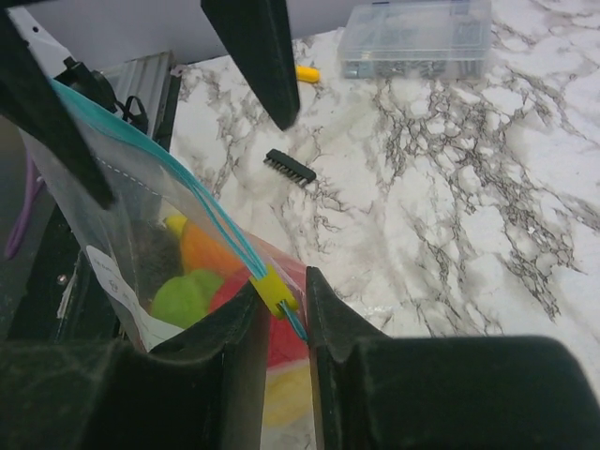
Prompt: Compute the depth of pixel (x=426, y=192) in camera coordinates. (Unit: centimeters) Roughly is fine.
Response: Around 40 centimeters.

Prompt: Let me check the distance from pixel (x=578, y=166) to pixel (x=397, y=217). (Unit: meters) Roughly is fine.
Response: Around 0.20 meters.

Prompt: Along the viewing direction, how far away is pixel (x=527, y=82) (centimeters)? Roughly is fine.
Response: Around 48 centimeters.

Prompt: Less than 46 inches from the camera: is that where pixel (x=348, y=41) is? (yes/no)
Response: Yes.

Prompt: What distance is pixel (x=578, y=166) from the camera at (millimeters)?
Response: Around 387 millimeters.

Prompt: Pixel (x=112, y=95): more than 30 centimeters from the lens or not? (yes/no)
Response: Yes.

